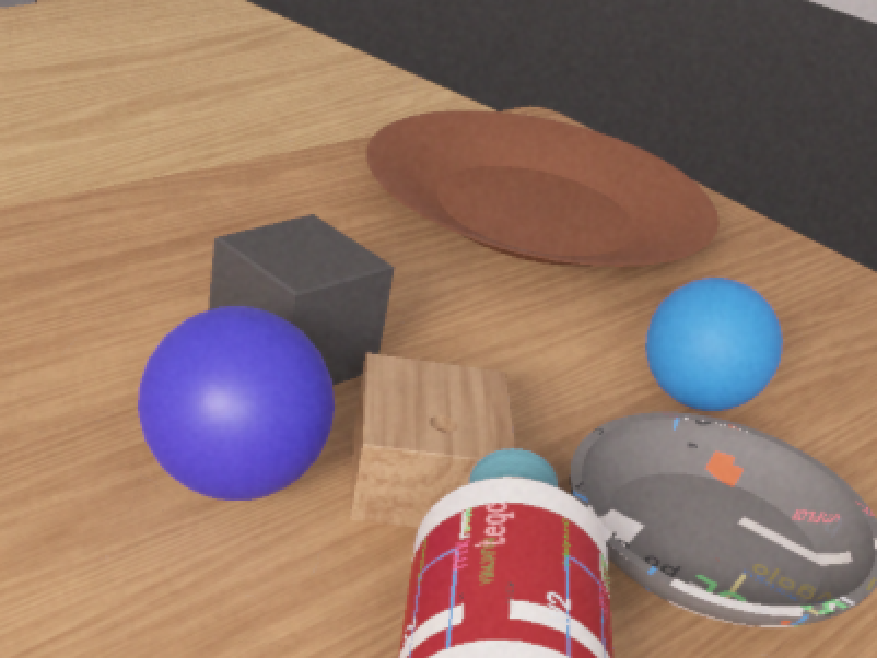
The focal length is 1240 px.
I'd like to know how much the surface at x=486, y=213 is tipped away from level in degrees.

0°.

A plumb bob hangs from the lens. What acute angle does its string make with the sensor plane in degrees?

29°.

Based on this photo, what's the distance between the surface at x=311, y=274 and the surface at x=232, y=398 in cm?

10 centimeters.

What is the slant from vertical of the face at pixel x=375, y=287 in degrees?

0°.

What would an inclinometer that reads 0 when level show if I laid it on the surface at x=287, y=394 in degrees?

52°.

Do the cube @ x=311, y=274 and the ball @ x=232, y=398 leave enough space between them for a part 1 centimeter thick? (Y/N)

Y.

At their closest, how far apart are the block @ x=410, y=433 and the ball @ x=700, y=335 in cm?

8 centimeters.

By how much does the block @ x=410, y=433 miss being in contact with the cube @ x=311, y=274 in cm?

2 centimeters.

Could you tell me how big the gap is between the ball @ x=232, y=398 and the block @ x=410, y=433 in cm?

1 centimeter.

